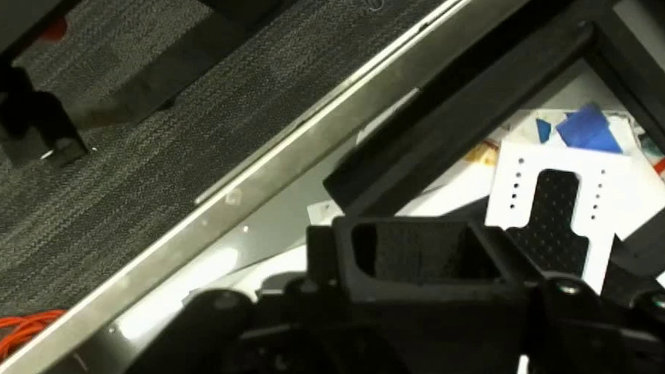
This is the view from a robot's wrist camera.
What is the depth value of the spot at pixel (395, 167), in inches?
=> 10.9 inches
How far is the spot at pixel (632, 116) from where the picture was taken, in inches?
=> 12.2 inches
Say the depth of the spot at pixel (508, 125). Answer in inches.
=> 12.3 inches
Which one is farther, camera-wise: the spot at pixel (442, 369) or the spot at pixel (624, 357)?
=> the spot at pixel (442, 369)
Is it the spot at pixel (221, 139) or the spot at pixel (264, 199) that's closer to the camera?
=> the spot at pixel (264, 199)
